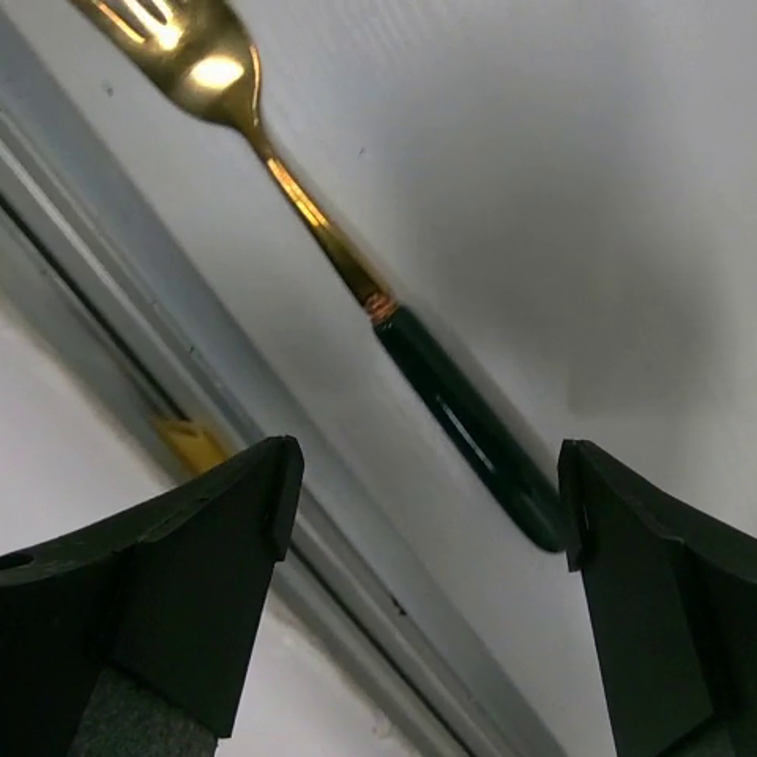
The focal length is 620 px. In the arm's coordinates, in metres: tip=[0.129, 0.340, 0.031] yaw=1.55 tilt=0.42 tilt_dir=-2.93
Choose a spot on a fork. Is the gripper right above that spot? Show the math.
Fork: at (193, 46)
Spot straight below the gripper: (433, 425)
Offset right in the picture ≈ -0.049 m
Offset up in the picture ≈ 0.087 m
Picture right, in the arm's axes = (cos(yaw), sin(yaw)) = (cos(1.55), sin(1.55)) = (0.021, 1.000)
Picture up, in the arm's axes = (-sin(yaw), cos(yaw)) = (-1.000, 0.021)
Move = offset right × picture right + offset up × picture up = -0.049 × (0.021, 1.000) + 0.087 × (-1.000, 0.021) = (-0.088, -0.047) m
Target = tip + move = (0.129, 0.340) + (-0.088, -0.047) = (0.041, 0.293) m
Length of the move = √((-0.088)² + (-0.047)²) = 0.100 m
Lined up (within 0.02 m)? 0.100 ≥ 0.02, so no
